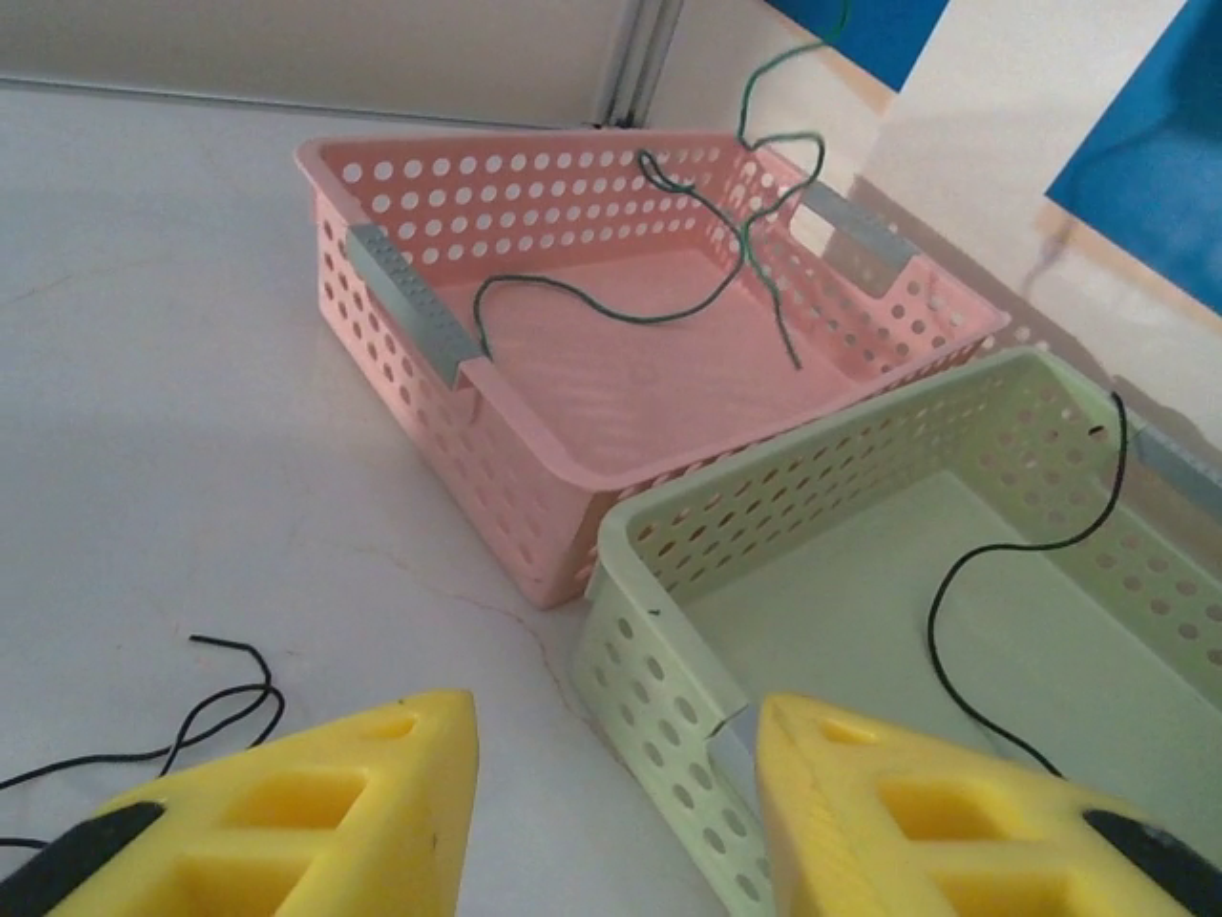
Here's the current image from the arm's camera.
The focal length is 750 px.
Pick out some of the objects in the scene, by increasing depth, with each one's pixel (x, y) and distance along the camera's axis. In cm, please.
- green plastic basket: [814, 558]; 33.5 cm
- pink plastic basket: [575, 411]; 36.0 cm
- blue paper sheet: [1148, 176]; 36.9 cm

